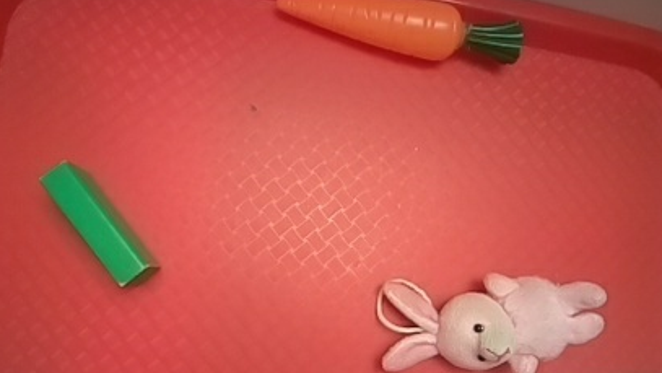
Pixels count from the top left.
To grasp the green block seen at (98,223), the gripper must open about 2 centimetres.
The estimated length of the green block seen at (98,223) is 6 centimetres.
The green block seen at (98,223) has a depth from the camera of 24 centimetres.
